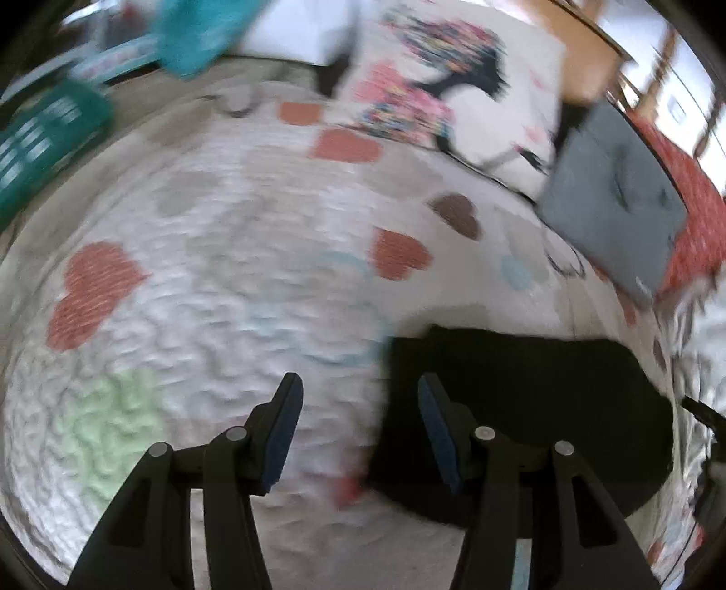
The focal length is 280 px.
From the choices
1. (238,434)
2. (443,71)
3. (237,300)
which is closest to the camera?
(238,434)

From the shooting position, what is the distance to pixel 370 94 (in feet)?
1.04

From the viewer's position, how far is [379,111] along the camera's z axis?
0.33 m

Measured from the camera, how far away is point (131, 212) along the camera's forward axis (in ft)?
0.57

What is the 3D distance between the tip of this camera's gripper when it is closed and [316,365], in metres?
0.05

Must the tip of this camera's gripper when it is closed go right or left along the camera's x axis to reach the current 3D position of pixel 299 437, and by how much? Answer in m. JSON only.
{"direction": "left", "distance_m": 0.033}

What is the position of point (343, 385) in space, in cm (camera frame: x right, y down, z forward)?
(-1.0, 4.9, 16.5)

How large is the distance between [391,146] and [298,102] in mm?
181

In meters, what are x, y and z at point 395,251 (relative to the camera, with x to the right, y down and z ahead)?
(0.031, -0.048, 0.246)

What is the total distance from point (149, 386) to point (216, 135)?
0.963 feet

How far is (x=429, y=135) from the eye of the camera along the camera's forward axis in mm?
338

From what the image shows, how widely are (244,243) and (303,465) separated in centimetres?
16.2

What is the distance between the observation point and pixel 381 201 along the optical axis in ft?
0.92

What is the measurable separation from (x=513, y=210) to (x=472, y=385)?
1.020 feet

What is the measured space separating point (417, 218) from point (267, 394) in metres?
0.23

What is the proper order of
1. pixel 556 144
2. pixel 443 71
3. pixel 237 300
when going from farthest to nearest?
pixel 556 144 → pixel 443 71 → pixel 237 300

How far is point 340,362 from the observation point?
0.17m

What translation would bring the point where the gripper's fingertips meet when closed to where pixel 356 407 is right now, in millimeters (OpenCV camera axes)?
(-2, 27, 28)

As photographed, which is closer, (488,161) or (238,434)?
(238,434)

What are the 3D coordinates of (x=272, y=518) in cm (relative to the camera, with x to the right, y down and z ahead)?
(-4.5, 10.9, 10.6)

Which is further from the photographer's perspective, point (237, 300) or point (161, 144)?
point (161, 144)

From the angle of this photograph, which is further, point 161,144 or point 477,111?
point 477,111

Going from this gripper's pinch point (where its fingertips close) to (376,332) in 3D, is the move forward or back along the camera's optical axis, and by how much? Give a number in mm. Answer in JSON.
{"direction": "forward", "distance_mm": 64}

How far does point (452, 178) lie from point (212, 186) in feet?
1.01

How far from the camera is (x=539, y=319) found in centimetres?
25.7

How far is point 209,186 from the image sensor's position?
21.9cm

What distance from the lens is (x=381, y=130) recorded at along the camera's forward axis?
0.34m
